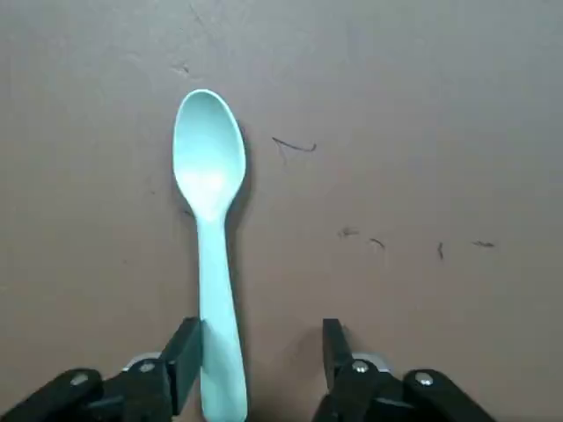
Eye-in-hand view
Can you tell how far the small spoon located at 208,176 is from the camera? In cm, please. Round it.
15
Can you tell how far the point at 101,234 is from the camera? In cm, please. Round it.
17
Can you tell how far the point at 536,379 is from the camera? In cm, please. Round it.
15
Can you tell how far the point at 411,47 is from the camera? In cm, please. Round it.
15
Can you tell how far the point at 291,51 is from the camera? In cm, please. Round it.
16
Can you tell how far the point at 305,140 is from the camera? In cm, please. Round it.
16
